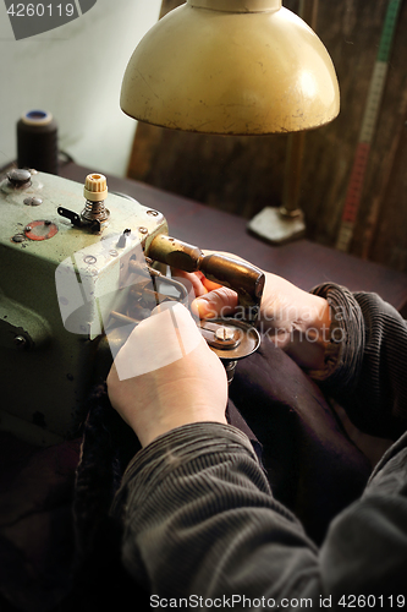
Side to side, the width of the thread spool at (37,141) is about 52 mm.
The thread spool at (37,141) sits 1025 mm from the camera.
